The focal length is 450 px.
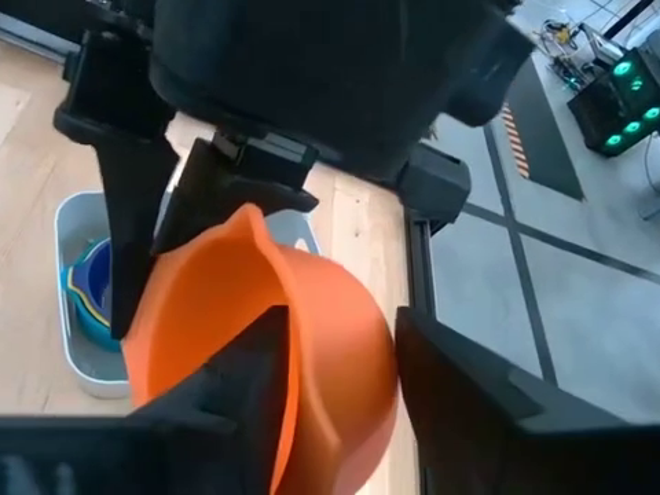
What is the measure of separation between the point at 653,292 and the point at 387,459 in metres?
2.71

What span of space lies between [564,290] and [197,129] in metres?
2.11

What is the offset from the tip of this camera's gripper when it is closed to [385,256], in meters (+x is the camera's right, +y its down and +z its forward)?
(0.060, -0.008, 0.407)

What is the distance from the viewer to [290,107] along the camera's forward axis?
0.07 m

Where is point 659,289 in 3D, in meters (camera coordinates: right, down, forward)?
(1.802, 0.230, 2.564)

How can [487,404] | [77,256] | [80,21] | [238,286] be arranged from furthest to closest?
[77,256]
[238,286]
[80,21]
[487,404]

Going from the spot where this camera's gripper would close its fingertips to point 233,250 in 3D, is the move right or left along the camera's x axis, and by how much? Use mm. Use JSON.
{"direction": "left", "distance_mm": 29}

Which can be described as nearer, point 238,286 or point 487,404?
point 487,404

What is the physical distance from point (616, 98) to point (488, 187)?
4.854 feet

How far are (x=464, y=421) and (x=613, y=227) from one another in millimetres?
3076

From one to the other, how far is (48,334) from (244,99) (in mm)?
330

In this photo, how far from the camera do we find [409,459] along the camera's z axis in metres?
0.41

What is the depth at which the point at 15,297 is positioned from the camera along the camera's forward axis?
1.053 feet

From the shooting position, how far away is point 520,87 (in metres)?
3.06

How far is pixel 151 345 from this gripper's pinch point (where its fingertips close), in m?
0.06

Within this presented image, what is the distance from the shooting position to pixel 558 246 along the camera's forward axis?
7.599ft

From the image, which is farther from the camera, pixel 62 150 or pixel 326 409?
pixel 62 150

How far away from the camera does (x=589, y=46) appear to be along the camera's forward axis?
371.8 centimetres

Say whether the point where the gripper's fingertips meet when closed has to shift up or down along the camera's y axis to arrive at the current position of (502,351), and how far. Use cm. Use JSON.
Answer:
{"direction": "down", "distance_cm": 38.3}

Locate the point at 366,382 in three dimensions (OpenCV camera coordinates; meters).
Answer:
(0.007, 0.028, 0.093)

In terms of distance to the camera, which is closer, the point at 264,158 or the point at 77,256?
the point at 264,158

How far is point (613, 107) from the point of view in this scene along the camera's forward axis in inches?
119.66

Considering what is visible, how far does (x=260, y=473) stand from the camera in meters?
0.07

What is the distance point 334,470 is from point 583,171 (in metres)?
3.23

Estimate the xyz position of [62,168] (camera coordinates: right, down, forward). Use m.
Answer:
(-0.245, -0.072, 0.388)

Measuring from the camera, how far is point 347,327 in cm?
9.6

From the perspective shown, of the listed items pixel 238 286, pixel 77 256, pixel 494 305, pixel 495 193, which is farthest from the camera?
pixel 495 193
